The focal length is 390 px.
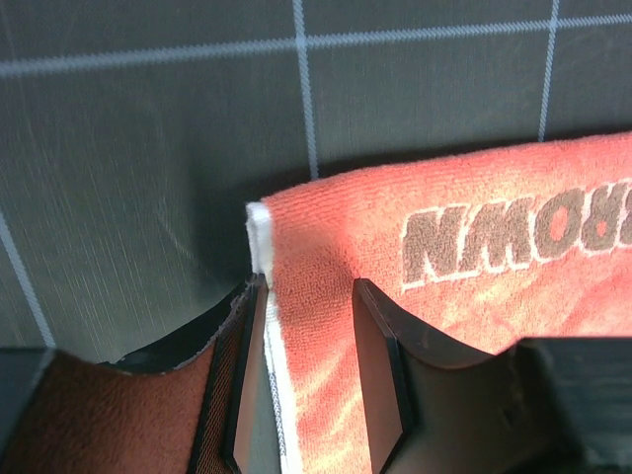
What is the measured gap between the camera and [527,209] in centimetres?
16.6

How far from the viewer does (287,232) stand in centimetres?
14.0

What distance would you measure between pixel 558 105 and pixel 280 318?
0.486 feet

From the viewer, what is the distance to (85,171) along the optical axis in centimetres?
12.3

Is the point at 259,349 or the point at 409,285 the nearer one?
the point at 259,349

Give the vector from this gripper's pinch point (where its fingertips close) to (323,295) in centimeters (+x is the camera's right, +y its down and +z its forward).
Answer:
(0.6, 0.4, 0.3)

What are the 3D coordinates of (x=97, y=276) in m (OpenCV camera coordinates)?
(-0.077, 0.013, 0.135)

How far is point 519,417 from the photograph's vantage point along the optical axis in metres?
0.037

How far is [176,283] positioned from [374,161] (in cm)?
8.8

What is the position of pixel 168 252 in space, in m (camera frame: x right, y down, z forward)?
(-0.053, 0.005, 0.139)

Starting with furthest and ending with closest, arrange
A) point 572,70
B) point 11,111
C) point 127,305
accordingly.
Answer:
1. point 572,70
2. point 127,305
3. point 11,111

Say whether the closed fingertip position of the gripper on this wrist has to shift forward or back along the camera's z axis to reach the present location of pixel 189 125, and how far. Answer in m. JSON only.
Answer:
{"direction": "back", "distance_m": 0.022}

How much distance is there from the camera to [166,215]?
0.135 m

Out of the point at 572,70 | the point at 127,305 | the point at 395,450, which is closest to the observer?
the point at 395,450

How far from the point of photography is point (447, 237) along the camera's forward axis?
0.525 ft

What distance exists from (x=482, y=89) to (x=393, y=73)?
0.130 ft

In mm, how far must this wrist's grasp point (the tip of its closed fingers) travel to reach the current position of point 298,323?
16

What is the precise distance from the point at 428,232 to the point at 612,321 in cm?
12.7

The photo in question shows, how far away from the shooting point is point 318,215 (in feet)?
0.465

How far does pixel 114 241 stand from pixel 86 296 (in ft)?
0.075

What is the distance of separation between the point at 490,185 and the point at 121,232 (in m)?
0.141

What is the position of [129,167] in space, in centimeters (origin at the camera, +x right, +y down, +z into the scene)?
(-6.1, -2.4, 12.7)

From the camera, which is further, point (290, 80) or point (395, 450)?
point (290, 80)

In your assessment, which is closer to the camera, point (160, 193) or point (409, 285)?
point (160, 193)

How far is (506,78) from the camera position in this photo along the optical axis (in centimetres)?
15.4

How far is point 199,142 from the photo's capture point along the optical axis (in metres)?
0.130

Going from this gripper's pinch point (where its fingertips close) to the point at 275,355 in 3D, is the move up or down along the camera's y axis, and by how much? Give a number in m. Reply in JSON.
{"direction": "down", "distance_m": 0.028}
